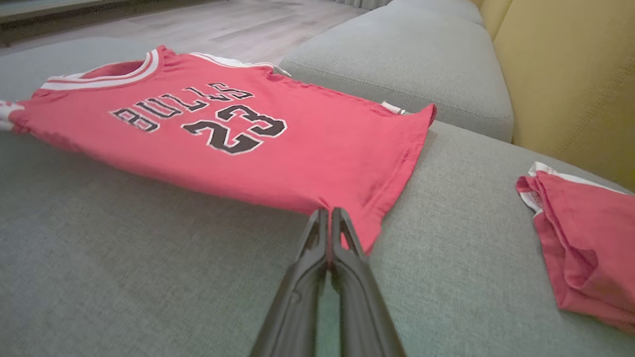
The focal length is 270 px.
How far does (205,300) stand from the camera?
160mm

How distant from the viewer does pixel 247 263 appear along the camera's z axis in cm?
17.7

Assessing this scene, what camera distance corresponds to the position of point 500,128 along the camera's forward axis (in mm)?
527

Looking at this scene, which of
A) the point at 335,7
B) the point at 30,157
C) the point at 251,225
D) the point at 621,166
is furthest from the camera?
the point at 335,7

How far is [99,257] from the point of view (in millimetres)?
176

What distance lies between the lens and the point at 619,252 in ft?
0.541

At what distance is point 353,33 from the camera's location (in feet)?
2.519

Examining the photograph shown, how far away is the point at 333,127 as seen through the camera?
29.7 centimetres

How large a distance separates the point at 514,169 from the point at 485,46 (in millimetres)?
829

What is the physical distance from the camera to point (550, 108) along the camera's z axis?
0.487 meters

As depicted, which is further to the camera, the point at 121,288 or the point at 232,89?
the point at 232,89

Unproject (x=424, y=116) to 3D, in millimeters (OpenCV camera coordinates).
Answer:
(127, -73, 314)

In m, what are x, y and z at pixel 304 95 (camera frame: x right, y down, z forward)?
(-0.018, -0.111, 0.364)

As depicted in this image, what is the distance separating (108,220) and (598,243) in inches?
13.95

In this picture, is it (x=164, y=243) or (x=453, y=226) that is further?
(x=453, y=226)

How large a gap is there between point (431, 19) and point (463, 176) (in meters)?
1.050

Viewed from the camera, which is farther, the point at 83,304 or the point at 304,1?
the point at 304,1

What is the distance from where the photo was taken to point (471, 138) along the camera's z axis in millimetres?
348

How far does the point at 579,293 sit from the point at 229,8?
9.711 ft

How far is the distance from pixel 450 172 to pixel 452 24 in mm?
1042

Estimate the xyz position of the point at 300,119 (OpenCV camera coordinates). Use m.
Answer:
(-0.019, -0.066, 0.304)

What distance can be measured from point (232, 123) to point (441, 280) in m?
0.238

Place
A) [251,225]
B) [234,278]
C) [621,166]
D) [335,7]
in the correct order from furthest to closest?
[335,7], [621,166], [251,225], [234,278]
